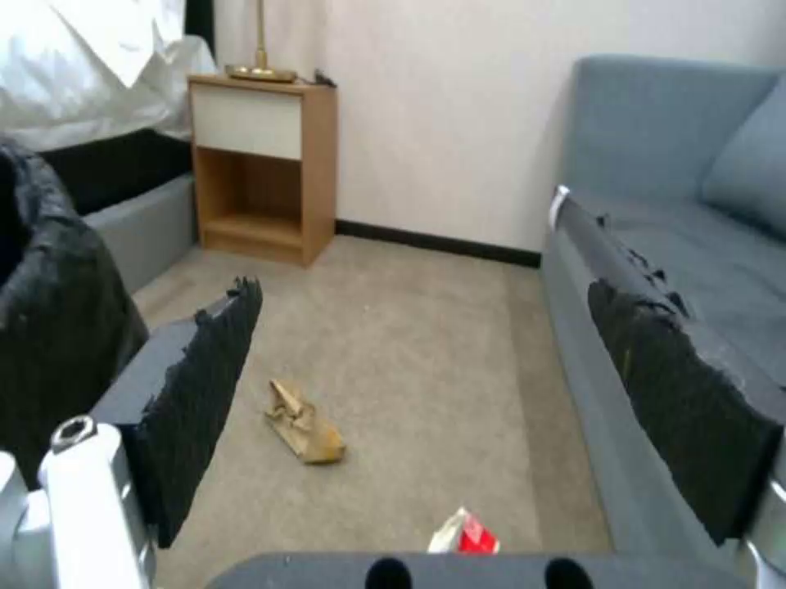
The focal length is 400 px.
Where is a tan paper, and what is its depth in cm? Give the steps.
Position in the image: (301, 426)
Edges: (272, 397), (336, 462)
Size in pixels = √((336 − 272)² + (462 − 397)²) = 91 px
Real size ≈ 16.0 cm
Distance = focal length × real size ÷ size in pixels = 400 × 16.0 ÷ 91 = 70.3 cm
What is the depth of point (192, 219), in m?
1.384
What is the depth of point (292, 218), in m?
1.523
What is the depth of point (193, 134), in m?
1.298
